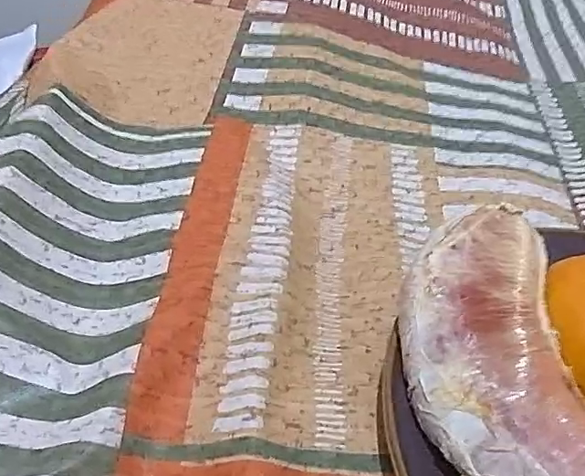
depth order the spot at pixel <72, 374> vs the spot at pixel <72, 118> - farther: spot at pixel <72, 118>
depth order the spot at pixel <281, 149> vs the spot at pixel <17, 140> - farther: spot at pixel <281, 149>
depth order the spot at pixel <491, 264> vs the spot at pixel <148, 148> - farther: spot at pixel <148, 148>
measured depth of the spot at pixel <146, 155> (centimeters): 26.7
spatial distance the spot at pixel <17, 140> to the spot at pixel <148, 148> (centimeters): 6.7
